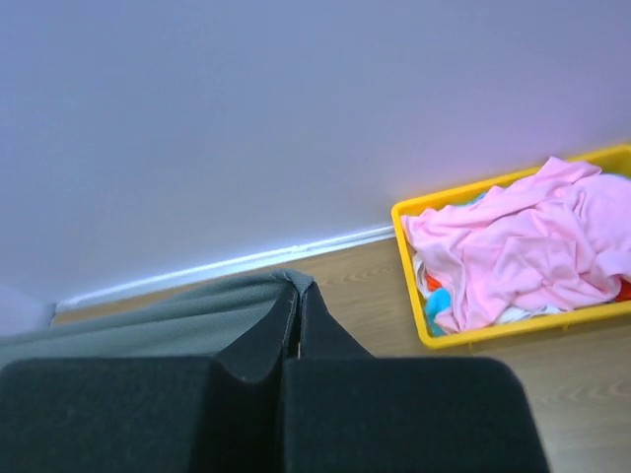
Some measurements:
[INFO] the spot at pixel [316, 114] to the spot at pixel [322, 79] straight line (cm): 5.2
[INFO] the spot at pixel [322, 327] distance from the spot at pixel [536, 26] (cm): 47.7
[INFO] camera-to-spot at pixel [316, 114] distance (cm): 50.5
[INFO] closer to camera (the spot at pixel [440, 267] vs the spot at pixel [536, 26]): spot at pixel [536, 26]
